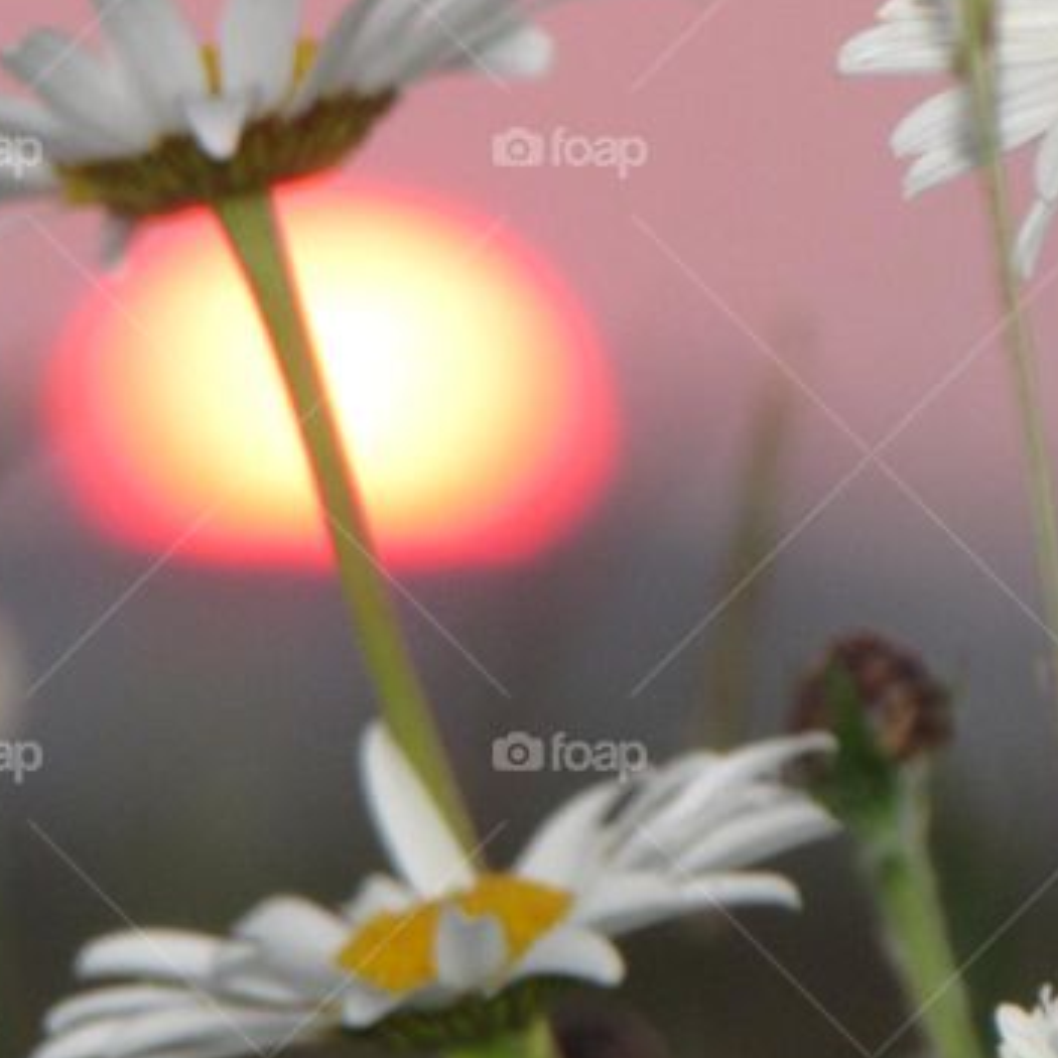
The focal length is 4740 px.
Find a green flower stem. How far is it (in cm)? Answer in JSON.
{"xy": [340, 497], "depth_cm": 22.8}
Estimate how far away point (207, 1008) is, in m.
0.23
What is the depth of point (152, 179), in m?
0.25
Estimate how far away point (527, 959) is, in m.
0.23
